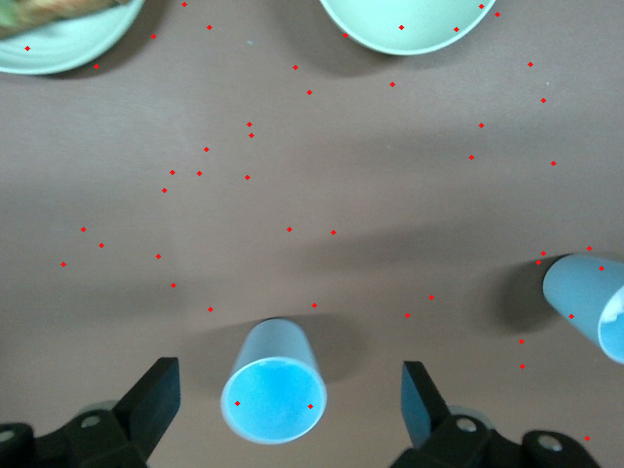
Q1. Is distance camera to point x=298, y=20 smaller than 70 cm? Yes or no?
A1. yes

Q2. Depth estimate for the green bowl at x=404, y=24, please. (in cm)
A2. 28.3 cm

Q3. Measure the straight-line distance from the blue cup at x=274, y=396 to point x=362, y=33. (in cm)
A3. 30.0 cm

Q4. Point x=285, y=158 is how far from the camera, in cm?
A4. 31.8 cm

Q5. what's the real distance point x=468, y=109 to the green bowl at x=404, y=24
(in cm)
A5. 8.7 cm

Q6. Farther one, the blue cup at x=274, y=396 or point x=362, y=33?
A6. the blue cup at x=274, y=396

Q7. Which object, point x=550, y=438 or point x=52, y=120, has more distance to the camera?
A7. point x=52, y=120

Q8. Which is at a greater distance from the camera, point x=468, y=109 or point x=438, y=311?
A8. point x=438, y=311

